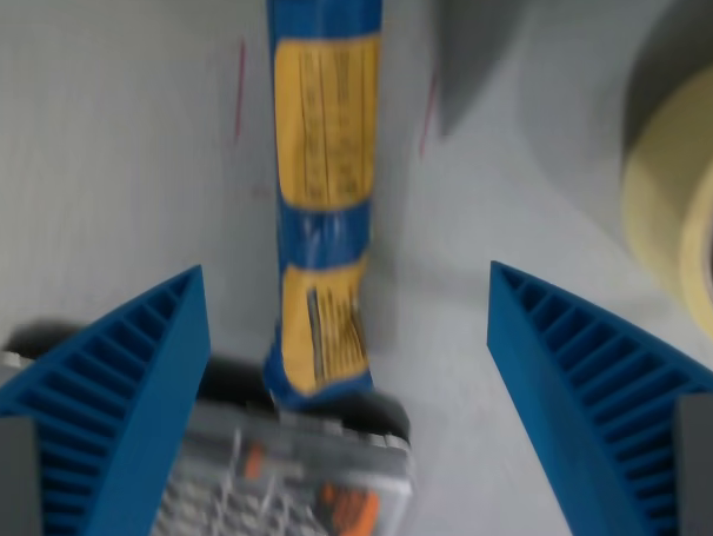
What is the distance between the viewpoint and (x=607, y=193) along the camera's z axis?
0.858ft

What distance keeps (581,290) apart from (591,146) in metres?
0.056

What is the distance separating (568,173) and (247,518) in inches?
7.29

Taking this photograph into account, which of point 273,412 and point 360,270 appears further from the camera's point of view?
point 273,412

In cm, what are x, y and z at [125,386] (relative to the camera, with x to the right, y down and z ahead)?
(-3.7, 1.9, 11.4)

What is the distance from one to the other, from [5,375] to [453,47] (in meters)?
0.200

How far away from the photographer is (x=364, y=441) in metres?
0.284

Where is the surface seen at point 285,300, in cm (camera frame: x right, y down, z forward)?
(-2.5, 1.1, 24.5)

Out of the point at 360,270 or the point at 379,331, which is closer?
the point at 360,270

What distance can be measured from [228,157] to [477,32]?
9.5cm

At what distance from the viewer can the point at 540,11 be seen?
0.236m

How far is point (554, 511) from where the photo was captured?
1.044 feet

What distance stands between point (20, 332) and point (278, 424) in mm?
107

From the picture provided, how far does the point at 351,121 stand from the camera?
214mm

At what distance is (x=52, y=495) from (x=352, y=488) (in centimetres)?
20.3

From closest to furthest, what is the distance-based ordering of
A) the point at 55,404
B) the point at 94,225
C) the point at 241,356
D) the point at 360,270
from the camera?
1. the point at 55,404
2. the point at 360,270
3. the point at 94,225
4. the point at 241,356

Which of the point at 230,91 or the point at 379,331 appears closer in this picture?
the point at 230,91

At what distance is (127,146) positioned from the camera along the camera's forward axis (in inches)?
9.90

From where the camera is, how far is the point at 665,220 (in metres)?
0.227

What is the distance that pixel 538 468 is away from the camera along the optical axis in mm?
309

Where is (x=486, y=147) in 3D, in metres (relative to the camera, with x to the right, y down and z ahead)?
(0.046, -0.043, 0.254)

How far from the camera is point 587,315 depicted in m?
0.121

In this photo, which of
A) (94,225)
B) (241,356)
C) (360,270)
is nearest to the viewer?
(360,270)
